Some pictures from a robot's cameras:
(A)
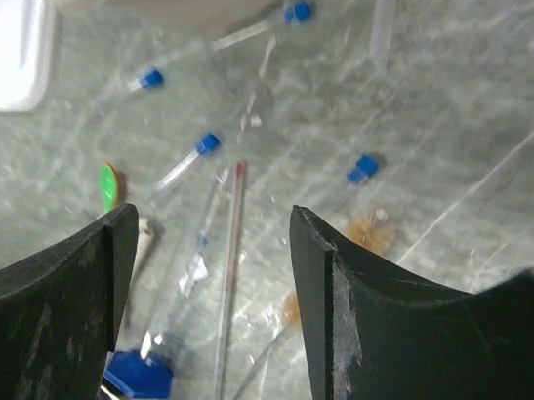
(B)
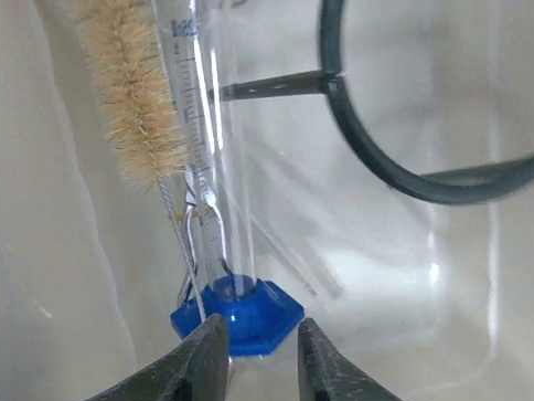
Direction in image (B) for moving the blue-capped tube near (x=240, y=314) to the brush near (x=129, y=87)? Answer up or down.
Up.
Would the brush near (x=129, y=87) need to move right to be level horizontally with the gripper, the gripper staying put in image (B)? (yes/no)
Yes.
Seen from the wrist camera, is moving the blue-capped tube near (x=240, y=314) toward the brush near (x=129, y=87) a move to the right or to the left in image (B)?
Left.
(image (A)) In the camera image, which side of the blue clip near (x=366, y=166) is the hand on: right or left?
Left.
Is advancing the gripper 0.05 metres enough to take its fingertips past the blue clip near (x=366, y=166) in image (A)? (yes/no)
No.
